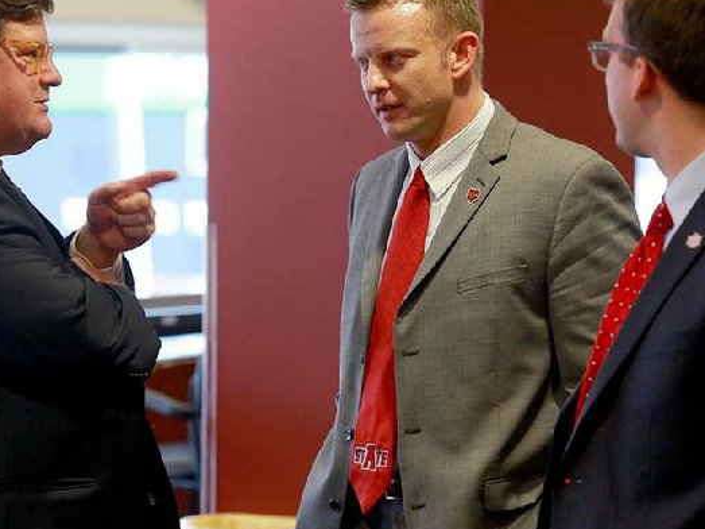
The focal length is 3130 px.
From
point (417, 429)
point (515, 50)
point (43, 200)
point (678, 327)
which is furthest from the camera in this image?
point (43, 200)

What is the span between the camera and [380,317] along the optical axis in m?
4.84

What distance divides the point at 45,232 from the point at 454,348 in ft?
2.39

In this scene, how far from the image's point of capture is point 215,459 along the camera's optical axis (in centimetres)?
758

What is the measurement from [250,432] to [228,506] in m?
0.19

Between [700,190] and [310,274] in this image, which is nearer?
[700,190]

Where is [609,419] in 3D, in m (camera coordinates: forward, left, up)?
(3.46, -0.28, -0.17)

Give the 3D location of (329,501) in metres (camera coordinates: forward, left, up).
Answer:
(4.81, 0.04, -0.36)

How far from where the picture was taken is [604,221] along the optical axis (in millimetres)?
4667

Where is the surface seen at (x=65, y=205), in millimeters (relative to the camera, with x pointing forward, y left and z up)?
(15792, 1447, 296)

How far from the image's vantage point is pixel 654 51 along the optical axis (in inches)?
136

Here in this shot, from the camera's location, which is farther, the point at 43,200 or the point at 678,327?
the point at 43,200

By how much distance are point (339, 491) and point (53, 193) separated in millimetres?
11074

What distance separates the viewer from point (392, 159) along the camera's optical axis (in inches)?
203

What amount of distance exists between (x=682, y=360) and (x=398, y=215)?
66.2 inches

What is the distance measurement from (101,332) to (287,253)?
99.9 inches

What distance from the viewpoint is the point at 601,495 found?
11.4 feet

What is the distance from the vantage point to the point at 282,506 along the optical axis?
739cm

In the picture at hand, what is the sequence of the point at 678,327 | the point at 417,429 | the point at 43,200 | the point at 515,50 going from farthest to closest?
the point at 43,200, the point at 515,50, the point at 417,429, the point at 678,327

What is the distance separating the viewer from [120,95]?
16017mm

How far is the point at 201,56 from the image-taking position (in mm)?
16000

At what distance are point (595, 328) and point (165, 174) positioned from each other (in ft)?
3.43

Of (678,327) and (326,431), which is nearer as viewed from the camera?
(678,327)
